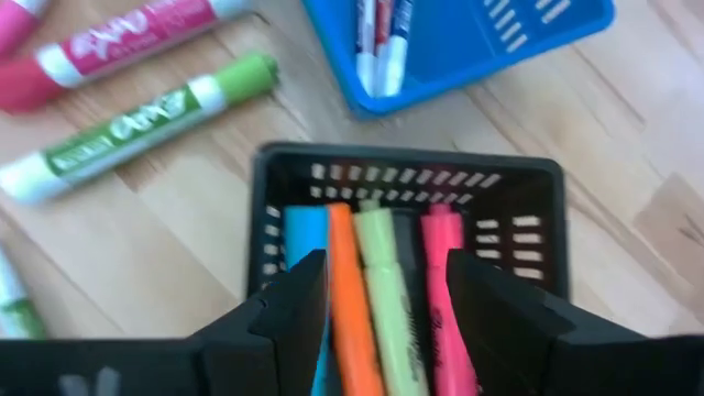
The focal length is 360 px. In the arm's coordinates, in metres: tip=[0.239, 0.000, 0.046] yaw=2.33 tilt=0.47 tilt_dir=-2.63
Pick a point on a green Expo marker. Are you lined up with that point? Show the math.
Green Expo marker: pixel (42, 175)
Going straight down, the gripper lands at: (365, 254)
Gap right in the image ≈ -0.133 m
Gap up in the image ≈ 0.033 m
Image right, in the arm's axes = (cos(yaw), sin(yaw)) = (cos(2.33), sin(2.33)) = (-0.688, 0.725)
Image up, in the arm's axes = (-sin(yaw), cos(yaw)) = (-0.725, -0.688)
Move = gap right × image right + gap up × image up = -0.133 × (-0.688, 0.725) + 0.033 × (-0.725, -0.688) = (0.068, -0.119) m
Goal = tip + move = (0.239, 0.000) + (0.068, -0.119) = (0.307, -0.119) m
Length of the move = √(0.068² + (-0.119)²) = 0.137 m
Lined up (within 0.02 m)? 0.137 ≥ 0.02, so no
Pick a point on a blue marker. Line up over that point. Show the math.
Blue marker: pixel (304, 218)
Going straight down, the gripper lands at: (365, 254)
Gap right in the image ≈ -0.026 m
Gap up in the image ≈ 0.015 m
Image right, in the arm's axes = (cos(yaw), sin(yaw)) = (cos(2.33), sin(2.33)) = (-0.688, 0.725)
Image up, in the arm's axes = (-sin(yaw), cos(yaw)) = (-0.725, -0.688)
Move = gap right × image right + gap up × image up = -0.026 × (-0.688, 0.725) + 0.015 × (-0.725, -0.688) = (0.007, -0.029) m
Goal = tip + move = (0.239, 0.000) + (0.007, -0.029) = (0.246, -0.029) m
Length of the move = √(0.007² + (-0.029)²) = 0.030 m
Lined up before the move (within 0.02 m)? 0.030 ≥ 0.02, so no
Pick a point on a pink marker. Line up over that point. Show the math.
Pink marker: pixel (443, 235)
Going straight down, the gripper lands at: (365, 254)
Gap right in the image ≈ 0.038 m
Gap up in the image ≈ 0.008 m
Image right, in the arm's axes = (cos(yaw), sin(yaw)) = (cos(2.33), sin(2.33)) = (-0.688, 0.725)
Image up, in the arm's axes = (-sin(yaw), cos(yaw)) = (-0.725, -0.688)
Move = gap right × image right + gap up × image up = 0.038 × (-0.688, 0.725) + 0.008 × (-0.725, -0.688) = (-0.032, 0.022) m
Goal = tip + move = (0.239, 0.000) + (-0.032, 0.022) = (0.207, 0.022) m
Length of the move = √((-0.032)² + 0.022²) = 0.039 m
Lined up before the move (within 0.02 m)? 0.039 ≥ 0.02, so no
